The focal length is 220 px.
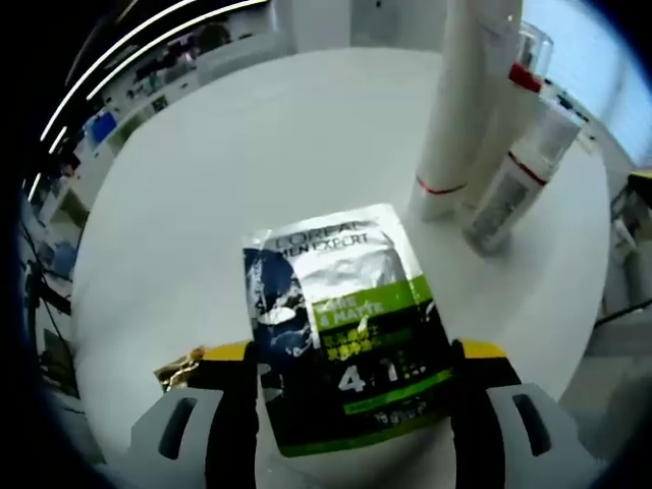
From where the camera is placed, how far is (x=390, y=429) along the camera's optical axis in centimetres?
9.0

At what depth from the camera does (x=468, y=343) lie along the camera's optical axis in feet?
0.296

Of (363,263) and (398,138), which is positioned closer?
(363,263)

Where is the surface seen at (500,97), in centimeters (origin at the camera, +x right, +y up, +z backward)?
(8.8, 8.7, -7.5)

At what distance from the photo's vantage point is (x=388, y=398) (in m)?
0.100

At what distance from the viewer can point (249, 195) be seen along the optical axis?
0.590 ft

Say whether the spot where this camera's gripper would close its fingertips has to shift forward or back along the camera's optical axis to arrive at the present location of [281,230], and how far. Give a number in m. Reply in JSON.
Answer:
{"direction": "forward", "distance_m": 0.034}

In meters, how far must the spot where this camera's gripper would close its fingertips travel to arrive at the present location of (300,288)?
0.038

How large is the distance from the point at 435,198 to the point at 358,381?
5.02 inches

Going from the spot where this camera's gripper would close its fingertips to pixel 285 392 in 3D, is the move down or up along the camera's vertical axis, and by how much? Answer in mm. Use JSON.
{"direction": "down", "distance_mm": 33}

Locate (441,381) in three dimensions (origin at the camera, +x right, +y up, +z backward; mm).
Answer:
(57, -78, -103)

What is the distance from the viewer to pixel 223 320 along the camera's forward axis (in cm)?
12.5

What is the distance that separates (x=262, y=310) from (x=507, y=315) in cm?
17.3

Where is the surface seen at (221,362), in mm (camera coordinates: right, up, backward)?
(-58, -52, -78)

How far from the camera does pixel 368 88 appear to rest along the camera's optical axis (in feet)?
1.041

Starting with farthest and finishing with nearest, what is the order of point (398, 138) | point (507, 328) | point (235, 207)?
point (398, 138), point (235, 207), point (507, 328)

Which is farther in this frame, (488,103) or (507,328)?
(507,328)

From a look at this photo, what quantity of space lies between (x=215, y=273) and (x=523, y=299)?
24.2cm

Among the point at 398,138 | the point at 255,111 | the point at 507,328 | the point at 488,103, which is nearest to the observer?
the point at 488,103

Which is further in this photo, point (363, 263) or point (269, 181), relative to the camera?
point (269, 181)

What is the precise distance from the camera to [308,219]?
0.534ft

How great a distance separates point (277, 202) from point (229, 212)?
1.83 inches

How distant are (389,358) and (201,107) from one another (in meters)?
0.616

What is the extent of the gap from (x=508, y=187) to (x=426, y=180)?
5.6 cm

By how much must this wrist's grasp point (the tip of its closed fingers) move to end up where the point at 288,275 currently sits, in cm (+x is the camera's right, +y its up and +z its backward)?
(-3.5, 3.4, -1.3)

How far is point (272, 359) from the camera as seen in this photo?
0.370ft

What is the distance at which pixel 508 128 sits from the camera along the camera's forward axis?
95mm
